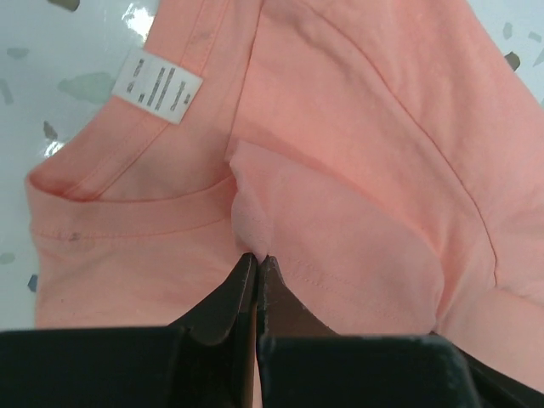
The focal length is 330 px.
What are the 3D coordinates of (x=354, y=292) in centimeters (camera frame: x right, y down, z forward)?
(4.9, 5.5, 21.1)

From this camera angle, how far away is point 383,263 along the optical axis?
0.211m

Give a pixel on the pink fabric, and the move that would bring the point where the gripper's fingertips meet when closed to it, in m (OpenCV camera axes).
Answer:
[340, 229], offset (0.046, -0.010, 0.052)

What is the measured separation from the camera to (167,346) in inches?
1.32

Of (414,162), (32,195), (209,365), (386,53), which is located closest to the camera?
(209,365)

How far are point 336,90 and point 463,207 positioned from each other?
118 millimetres

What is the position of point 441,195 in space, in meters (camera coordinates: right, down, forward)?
(0.107, -0.007, 0.215)

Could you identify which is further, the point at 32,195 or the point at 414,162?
the point at 414,162

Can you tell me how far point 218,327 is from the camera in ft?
0.235

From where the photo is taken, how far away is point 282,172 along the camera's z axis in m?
0.180

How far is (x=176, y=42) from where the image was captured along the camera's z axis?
0.157 meters

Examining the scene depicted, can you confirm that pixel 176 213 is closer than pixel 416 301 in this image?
Yes

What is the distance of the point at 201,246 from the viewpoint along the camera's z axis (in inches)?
7.43

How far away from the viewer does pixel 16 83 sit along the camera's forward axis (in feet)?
0.480

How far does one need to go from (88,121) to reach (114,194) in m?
0.037

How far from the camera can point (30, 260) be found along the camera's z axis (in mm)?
169

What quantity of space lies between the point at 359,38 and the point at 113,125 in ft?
0.443

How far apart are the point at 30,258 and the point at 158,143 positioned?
8.9 centimetres
